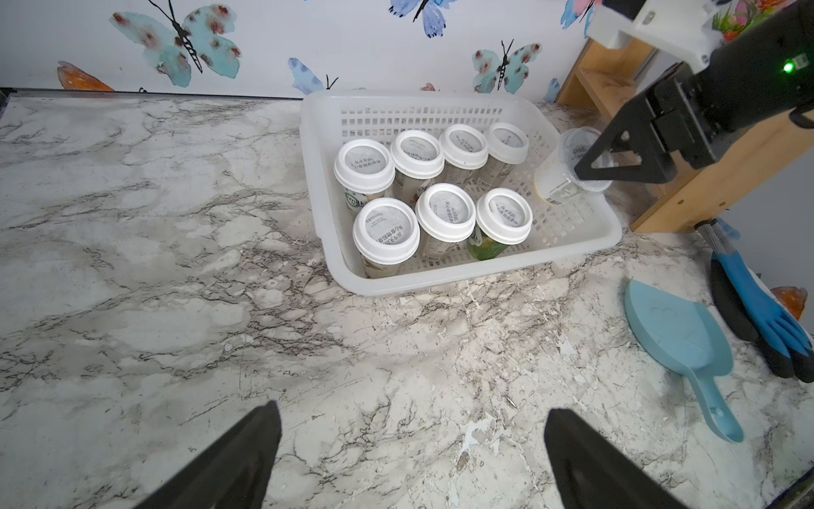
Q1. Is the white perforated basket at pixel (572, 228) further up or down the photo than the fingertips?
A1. up

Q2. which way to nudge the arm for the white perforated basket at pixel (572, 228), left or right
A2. right

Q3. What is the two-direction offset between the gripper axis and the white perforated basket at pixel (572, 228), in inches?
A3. 8.1 inches right and 1.7 inches down

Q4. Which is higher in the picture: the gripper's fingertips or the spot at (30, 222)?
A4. the spot at (30, 222)

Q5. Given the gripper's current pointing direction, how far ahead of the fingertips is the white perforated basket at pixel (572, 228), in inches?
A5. 11.0 inches

